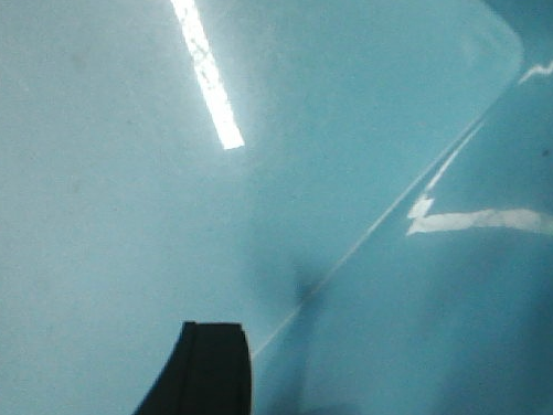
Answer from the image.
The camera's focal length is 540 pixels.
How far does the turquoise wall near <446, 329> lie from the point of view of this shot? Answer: 3.8 inches.
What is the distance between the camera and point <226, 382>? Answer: 3.4 inches.
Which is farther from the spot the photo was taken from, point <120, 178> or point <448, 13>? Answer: Point <120, 178>.
